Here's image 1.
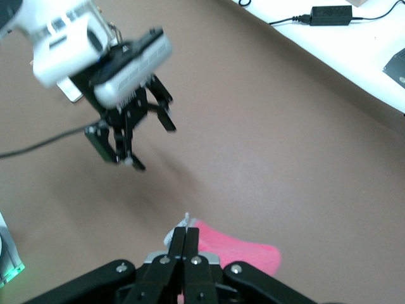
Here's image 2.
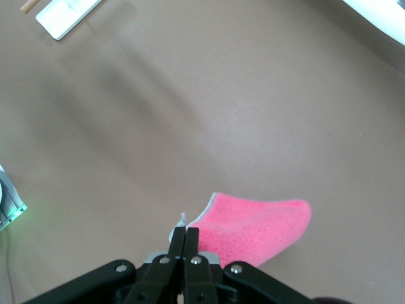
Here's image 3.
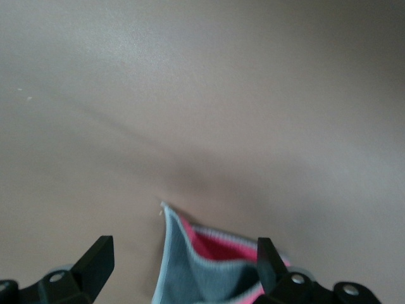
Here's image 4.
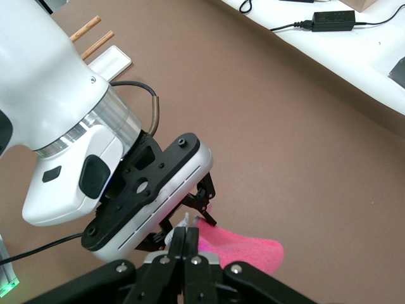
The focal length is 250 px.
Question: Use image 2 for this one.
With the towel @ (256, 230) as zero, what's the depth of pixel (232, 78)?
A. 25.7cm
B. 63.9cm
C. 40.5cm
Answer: C.

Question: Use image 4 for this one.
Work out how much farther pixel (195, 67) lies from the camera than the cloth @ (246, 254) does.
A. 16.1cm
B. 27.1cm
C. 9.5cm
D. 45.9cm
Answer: D.

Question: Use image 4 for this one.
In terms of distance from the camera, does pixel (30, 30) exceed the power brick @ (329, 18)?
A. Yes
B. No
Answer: B.

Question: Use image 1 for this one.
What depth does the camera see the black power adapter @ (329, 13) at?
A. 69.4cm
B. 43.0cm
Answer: A.

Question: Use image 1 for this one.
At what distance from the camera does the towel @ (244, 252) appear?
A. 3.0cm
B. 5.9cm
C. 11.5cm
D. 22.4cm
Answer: D.

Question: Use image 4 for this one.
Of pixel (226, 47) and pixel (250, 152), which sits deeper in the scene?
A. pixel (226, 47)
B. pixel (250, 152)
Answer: A.

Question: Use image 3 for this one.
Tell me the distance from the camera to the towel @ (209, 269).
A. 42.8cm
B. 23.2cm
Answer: B.

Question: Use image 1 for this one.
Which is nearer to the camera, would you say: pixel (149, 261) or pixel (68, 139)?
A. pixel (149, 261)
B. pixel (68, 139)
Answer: A.

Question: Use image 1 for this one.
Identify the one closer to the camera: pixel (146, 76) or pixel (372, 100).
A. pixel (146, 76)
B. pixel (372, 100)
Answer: A.

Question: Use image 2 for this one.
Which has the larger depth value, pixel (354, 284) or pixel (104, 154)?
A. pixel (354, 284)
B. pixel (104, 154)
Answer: B.

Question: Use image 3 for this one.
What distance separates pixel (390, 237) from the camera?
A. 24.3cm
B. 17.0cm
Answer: A.

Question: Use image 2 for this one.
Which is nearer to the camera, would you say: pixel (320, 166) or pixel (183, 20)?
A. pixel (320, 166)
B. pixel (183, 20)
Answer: A.

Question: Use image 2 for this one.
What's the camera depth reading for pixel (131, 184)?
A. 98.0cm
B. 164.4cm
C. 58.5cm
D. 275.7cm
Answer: C.

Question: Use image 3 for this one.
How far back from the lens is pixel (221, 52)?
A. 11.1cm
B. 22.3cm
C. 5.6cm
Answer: B.

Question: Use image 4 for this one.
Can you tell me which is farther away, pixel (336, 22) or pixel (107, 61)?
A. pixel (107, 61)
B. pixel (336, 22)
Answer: A.

